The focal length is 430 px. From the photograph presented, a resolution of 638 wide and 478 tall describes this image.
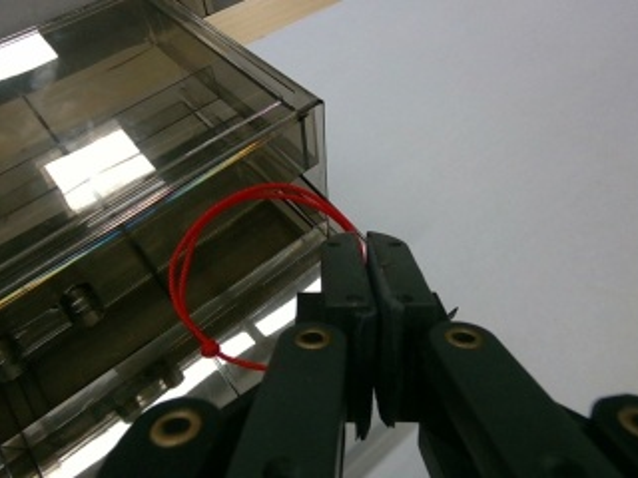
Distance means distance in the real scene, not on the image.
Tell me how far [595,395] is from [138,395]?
207 millimetres

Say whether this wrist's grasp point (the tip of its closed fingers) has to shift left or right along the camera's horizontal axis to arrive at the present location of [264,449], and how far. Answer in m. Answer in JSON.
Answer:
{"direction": "left", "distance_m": 0.018}

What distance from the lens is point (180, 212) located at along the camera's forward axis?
0.481 feet

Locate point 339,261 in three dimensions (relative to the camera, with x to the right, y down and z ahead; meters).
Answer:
(0.005, 0.005, 0.094)

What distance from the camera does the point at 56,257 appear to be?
12.5cm

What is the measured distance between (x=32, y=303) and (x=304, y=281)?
12.9 cm

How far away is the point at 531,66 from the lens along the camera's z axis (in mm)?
332

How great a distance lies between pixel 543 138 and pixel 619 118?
0.203ft

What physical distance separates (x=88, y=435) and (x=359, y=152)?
216 millimetres

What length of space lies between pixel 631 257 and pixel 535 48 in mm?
200

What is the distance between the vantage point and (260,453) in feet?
0.162

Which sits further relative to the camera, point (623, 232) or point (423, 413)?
point (623, 232)

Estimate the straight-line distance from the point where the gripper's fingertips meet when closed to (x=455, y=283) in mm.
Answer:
133

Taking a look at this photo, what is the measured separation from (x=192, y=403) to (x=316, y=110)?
0.122m

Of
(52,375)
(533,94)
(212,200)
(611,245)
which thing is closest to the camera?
(212,200)

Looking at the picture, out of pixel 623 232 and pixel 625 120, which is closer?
pixel 623 232

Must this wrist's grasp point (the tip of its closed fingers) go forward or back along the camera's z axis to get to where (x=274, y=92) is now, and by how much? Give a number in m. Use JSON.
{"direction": "forward", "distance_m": 0.049}

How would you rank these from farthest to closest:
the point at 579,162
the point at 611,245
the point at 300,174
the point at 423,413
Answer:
the point at 579,162 > the point at 611,245 > the point at 300,174 > the point at 423,413

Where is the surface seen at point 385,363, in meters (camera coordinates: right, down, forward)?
(0.012, 0.023, 0.080)

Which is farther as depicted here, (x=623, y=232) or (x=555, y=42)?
(x=555, y=42)

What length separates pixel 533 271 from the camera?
23.1cm

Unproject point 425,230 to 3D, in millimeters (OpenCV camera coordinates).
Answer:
(62, -5, 249)

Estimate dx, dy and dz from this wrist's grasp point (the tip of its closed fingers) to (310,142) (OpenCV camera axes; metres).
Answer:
(-0.015, -0.044, 0.057)

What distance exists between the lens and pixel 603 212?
251 mm

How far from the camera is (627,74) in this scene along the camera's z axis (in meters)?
0.324

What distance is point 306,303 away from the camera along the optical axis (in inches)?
3.43

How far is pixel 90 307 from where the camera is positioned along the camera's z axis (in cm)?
13.3
